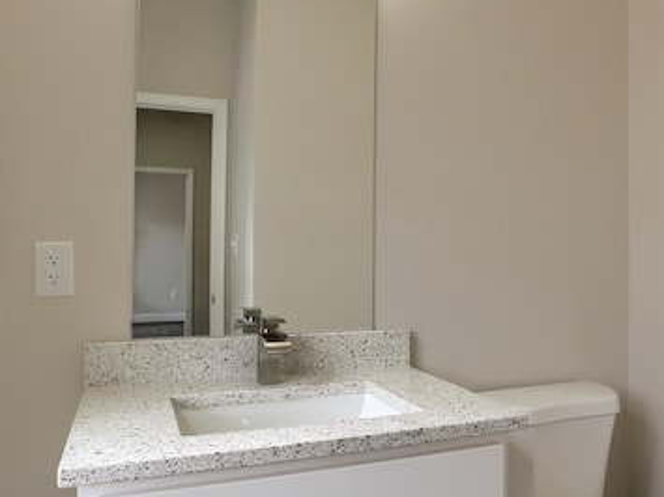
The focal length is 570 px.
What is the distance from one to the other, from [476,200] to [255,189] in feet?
2.09

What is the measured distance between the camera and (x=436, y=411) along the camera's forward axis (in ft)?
3.59

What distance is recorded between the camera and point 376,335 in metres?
1.54

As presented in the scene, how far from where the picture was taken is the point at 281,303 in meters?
1.48

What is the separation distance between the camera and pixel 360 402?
1.37 meters

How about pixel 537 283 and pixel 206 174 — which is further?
pixel 537 283

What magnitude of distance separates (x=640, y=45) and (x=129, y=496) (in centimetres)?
189

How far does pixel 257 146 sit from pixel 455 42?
658mm

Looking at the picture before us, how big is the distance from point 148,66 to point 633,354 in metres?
1.67

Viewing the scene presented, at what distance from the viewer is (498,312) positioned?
1675 mm

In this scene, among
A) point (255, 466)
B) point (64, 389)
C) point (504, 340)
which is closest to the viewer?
point (255, 466)

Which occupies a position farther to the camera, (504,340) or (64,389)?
(504,340)

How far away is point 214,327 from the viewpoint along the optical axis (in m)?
1.44

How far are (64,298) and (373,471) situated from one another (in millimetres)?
818

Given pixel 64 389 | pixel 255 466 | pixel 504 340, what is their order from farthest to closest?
pixel 504 340 → pixel 64 389 → pixel 255 466

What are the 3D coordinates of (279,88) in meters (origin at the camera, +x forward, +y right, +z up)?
(1.51, -0.13, 0.41)

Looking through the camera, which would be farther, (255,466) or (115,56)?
(115,56)

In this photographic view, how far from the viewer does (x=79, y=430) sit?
1015 mm

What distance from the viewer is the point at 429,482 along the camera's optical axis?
3.32 feet

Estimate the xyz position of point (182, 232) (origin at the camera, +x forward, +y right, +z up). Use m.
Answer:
(1.44, -0.36, 0.04)

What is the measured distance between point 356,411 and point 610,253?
103 centimetres

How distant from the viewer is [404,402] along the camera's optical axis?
1201mm

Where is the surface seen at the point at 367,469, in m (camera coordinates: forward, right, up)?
(0.98, 0.06, -0.38)
